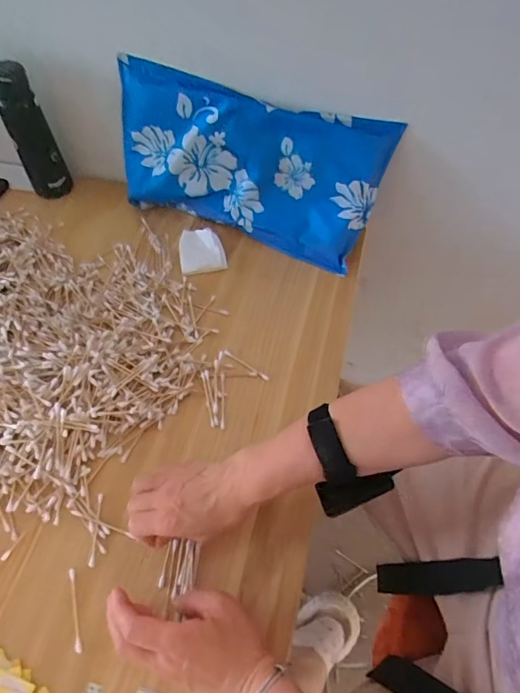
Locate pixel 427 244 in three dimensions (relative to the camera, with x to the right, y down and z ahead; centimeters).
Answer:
(27.0, -16.4, 72.4)

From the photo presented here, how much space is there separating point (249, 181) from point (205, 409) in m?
0.324

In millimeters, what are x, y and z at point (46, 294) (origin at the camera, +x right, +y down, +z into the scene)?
(-284, -69, 598)

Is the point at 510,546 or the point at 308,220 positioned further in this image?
the point at 308,220

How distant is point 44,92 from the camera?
0.678m

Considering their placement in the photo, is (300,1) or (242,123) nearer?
(300,1)

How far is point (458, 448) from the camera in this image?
0.344 m

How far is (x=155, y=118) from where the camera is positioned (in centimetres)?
61.2

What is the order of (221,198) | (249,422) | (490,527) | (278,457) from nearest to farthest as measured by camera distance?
(278,457) → (490,527) → (249,422) → (221,198)

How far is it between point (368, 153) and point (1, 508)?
0.585 metres

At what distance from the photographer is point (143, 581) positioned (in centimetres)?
42.8

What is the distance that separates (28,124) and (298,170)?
1.292 feet

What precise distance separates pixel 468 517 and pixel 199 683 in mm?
289

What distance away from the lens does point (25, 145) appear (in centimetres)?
66.5

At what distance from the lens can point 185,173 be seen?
0.644 m

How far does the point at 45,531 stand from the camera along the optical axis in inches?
17.65

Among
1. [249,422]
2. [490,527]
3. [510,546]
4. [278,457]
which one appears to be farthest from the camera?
[249,422]

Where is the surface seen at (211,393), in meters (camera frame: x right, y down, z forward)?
(-0.057, 0.056, 0.532)

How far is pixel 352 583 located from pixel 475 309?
21.90 inches

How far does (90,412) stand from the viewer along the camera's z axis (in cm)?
49.0

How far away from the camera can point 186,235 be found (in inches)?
26.17

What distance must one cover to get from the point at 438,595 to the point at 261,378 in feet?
0.940

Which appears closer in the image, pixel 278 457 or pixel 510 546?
pixel 510 546
